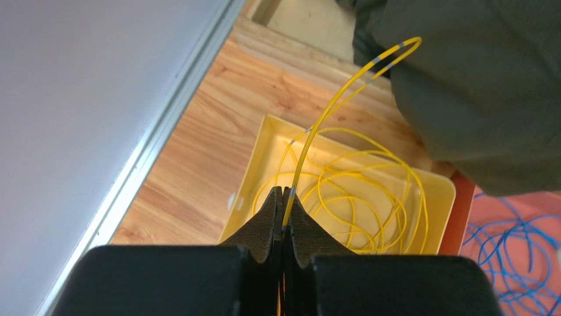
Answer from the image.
Estimate how far from the lens the surface at <170, 40> is.
approx. 35.5cm
Estimate how far from the lens the surface at <209, 209> is.
approx. 32.8cm
Estimate how far from the lens the surface at <351, 239> is.
approx. 31.7cm
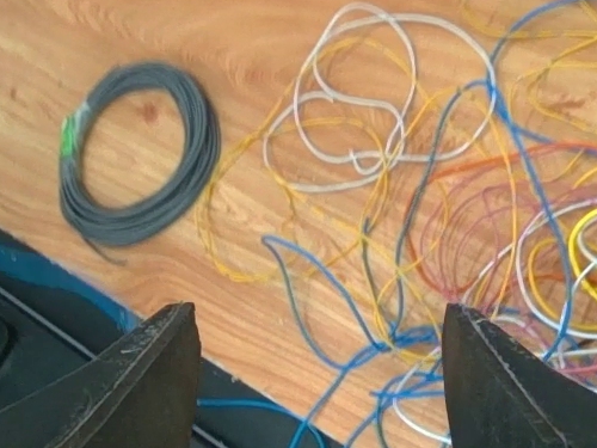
Estimate how far from the lens the surface at <301, 69> is.
approx. 45.3cm
Estimate how far from the lens the surface at <149, 189> is.
approx. 48.9cm
Estimate how far from the lens the surface at <369, 392> is.
approx. 38.6cm
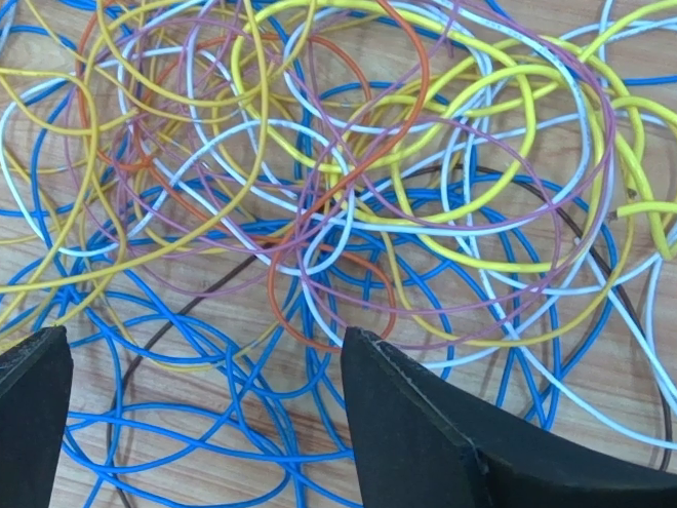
Estimate how far from the lens the surface at <167, 47> is.
approx. 23.9cm
Estimate how far from the lens the surface at <590, 398> is.
approx. 23.8cm
Estimate how far from the lens the surface at <368, 448> is.
approx. 12.7cm
